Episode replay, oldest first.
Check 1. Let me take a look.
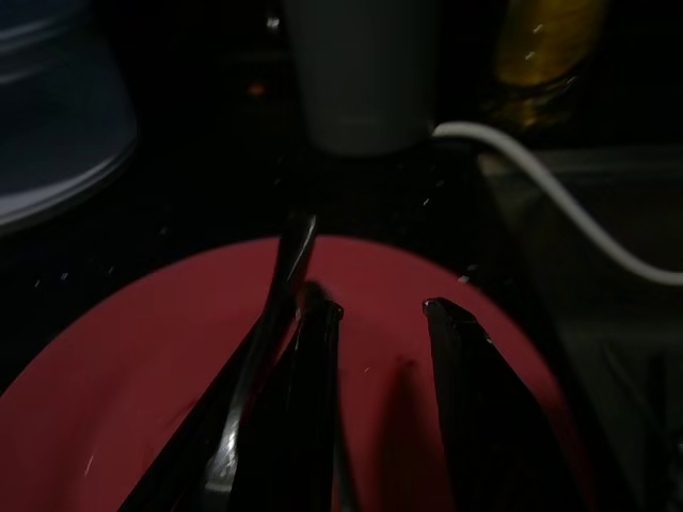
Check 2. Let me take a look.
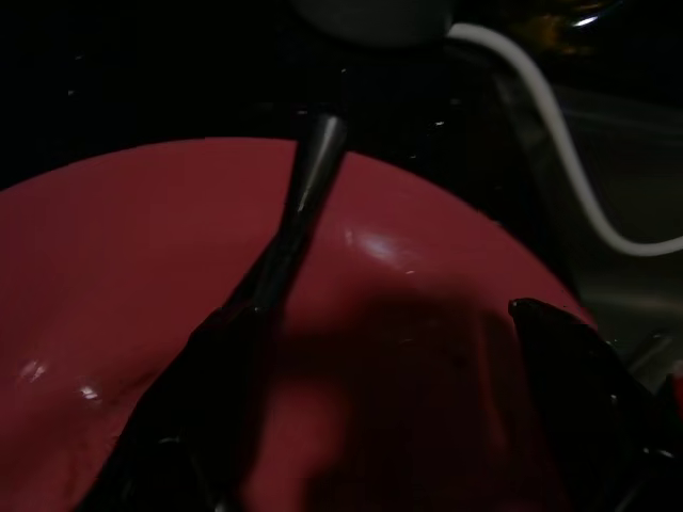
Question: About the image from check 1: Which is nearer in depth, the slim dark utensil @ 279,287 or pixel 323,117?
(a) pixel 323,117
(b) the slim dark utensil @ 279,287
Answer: b

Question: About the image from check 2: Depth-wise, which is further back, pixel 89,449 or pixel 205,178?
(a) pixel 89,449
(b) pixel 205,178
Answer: b

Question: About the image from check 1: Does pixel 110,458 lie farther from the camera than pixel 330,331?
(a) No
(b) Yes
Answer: b

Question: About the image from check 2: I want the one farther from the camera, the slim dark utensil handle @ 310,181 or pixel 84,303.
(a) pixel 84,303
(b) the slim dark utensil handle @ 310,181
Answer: b

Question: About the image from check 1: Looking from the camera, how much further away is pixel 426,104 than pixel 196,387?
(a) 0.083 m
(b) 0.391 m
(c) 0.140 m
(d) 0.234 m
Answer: c

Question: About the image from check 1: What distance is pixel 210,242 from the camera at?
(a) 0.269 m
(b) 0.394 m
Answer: a

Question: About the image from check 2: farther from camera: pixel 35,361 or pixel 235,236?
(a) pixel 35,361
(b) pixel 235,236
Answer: b

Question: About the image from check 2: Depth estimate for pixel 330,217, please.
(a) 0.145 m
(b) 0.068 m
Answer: a

